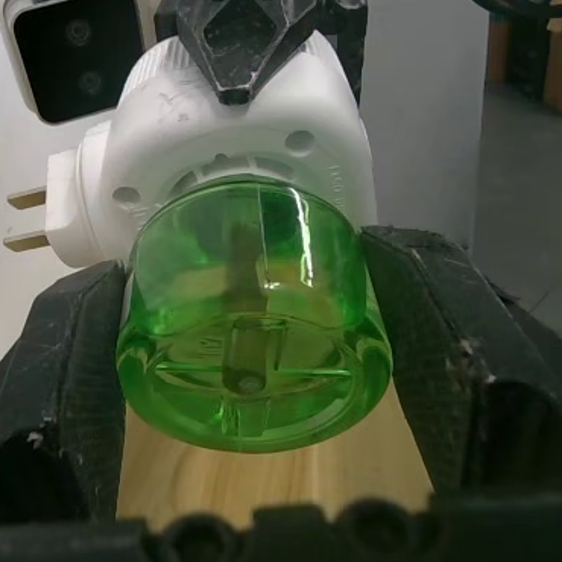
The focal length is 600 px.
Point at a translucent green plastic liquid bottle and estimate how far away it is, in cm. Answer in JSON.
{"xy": [252, 350], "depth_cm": 8.9}
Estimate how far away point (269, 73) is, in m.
0.11
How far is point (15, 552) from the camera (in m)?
0.06
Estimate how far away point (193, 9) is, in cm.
11.3
